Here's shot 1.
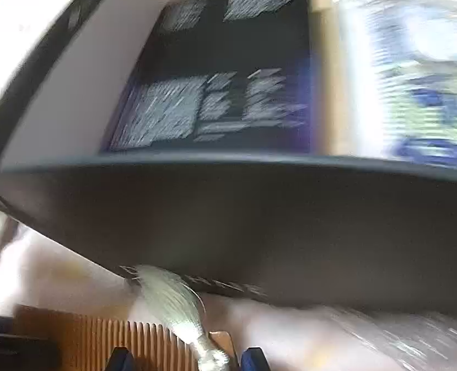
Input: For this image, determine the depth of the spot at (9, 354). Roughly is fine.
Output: Approx. 105 mm.
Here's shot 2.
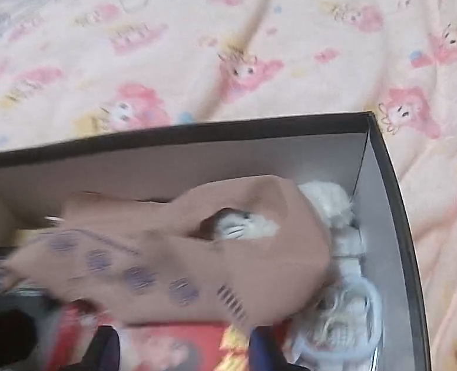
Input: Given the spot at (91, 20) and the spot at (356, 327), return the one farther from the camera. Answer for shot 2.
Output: The spot at (91, 20).
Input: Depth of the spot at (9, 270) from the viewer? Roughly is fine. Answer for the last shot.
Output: Approx. 192 mm.
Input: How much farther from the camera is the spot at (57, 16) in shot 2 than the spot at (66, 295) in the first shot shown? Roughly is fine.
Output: 423 mm.
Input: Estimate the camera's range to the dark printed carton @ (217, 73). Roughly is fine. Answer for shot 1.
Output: Approx. 167 mm.
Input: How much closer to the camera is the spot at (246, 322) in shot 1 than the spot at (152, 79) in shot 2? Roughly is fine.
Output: 263 mm.
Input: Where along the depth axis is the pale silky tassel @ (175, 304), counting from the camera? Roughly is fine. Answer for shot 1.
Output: Approx. 127 mm.
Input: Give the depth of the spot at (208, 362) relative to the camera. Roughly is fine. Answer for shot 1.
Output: Approx. 113 mm.
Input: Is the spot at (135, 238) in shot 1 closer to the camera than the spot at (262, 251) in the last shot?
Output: Yes.
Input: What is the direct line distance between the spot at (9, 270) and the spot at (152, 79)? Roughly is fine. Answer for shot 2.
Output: Approx. 274 mm.
